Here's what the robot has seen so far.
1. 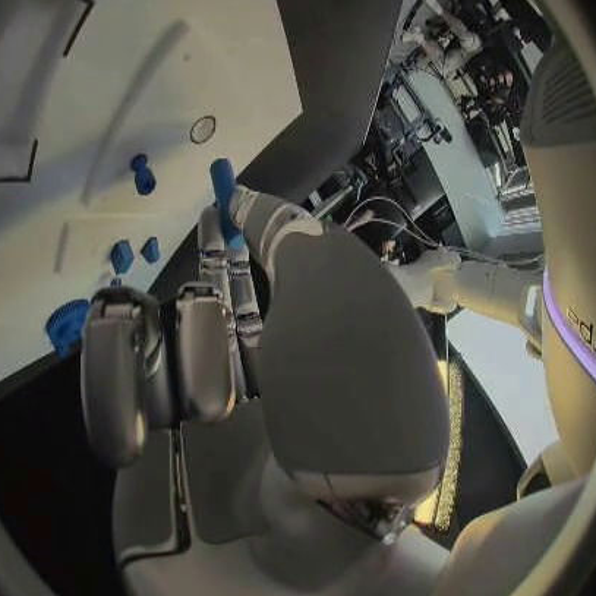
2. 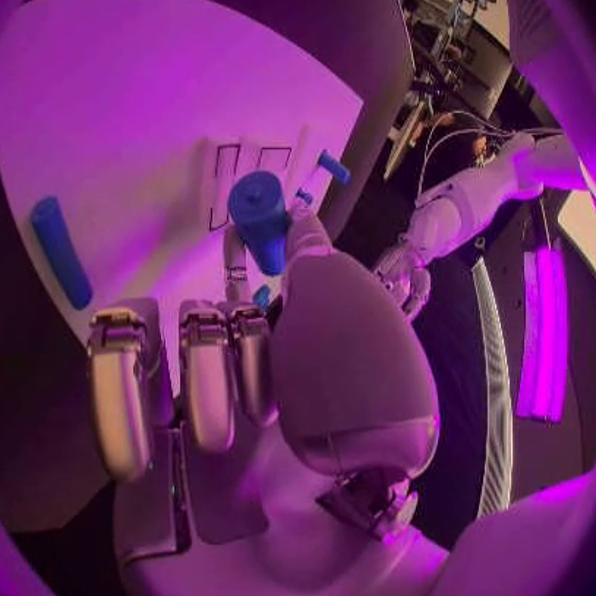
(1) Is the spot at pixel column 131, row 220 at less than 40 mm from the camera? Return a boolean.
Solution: False
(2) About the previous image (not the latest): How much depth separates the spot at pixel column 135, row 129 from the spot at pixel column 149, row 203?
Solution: 58 mm
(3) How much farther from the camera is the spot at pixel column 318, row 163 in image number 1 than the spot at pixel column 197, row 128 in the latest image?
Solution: 309 mm
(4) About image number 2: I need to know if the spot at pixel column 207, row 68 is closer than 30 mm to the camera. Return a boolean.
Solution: False
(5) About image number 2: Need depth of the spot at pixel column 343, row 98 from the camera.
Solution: 195 mm
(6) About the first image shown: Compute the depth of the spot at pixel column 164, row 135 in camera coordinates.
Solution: 91 mm
